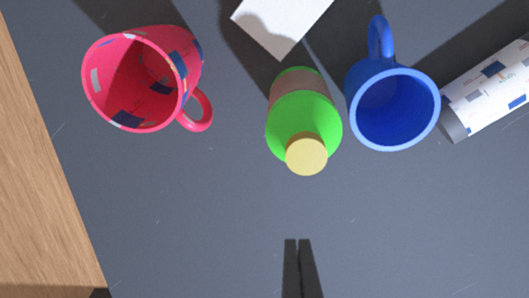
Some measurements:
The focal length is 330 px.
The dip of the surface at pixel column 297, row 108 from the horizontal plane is 56 degrees.
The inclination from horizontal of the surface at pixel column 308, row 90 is 90 degrees.
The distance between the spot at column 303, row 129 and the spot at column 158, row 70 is 19.2 cm.
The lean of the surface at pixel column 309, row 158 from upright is 90 degrees.
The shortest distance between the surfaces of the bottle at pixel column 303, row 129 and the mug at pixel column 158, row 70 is 5.4 cm.
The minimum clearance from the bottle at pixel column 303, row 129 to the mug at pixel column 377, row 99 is 0.9 cm.
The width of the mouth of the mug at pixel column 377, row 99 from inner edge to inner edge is 6.5 cm.
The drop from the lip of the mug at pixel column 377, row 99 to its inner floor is 7.9 cm.
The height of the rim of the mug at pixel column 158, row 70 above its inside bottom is 10.1 cm.
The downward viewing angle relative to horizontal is 63 degrees.
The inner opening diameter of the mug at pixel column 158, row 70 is 7.3 cm.
